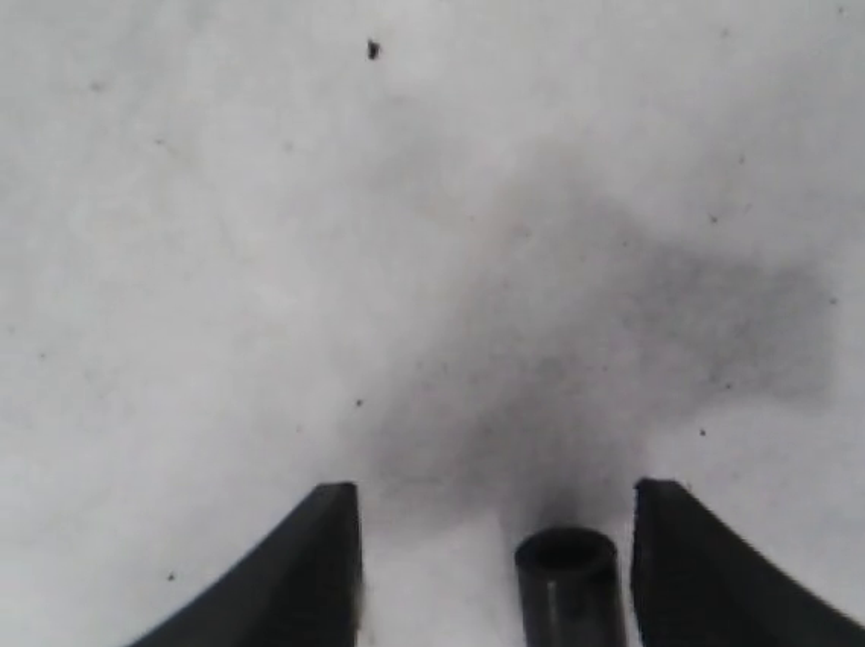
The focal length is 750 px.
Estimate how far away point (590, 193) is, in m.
0.126
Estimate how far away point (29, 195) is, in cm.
12.2
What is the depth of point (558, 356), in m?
0.132
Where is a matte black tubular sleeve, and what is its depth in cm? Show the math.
Position in the image: (573, 629)
Edge pixels: (525, 635), (623, 624)
Size in pixels = √((623 - 525)² + (635 - 624)²) = 99 px
Real size ≈ 1.7 cm
Distance = focal length × real size / size in pixels = 750 × 1.7 / 99 = 12.9 cm
